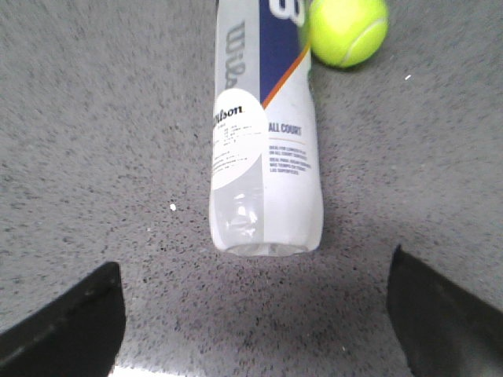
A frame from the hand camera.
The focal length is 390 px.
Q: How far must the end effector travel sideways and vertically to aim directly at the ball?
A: 7.1cm right, then 7.3cm up
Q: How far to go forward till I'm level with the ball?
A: 22.1cm
